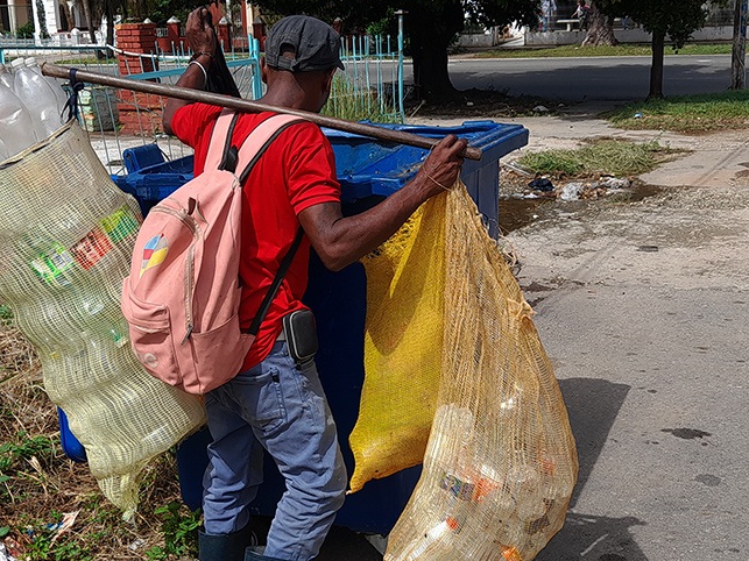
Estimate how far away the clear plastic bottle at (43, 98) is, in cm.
303.3
